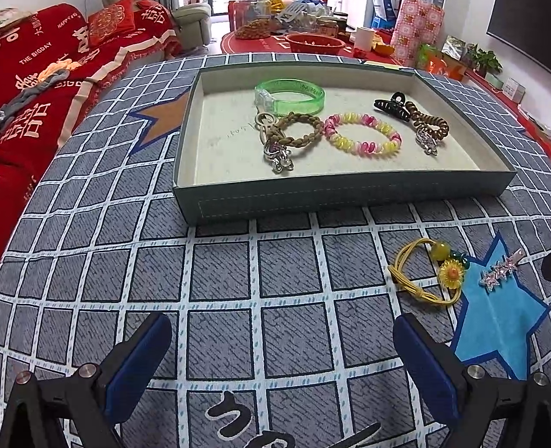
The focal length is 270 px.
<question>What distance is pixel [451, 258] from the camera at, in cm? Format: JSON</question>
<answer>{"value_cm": 14.4}</answer>
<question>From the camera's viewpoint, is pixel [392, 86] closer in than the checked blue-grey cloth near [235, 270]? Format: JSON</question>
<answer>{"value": false}</answer>
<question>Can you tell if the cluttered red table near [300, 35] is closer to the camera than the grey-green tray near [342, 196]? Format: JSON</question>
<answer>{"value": false}</answer>
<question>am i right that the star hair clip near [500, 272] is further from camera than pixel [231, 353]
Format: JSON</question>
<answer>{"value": true}</answer>
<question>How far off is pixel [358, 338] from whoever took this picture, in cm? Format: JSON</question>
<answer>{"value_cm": 12.4}</answer>
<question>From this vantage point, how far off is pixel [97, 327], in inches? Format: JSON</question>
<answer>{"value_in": 4.8}</answer>
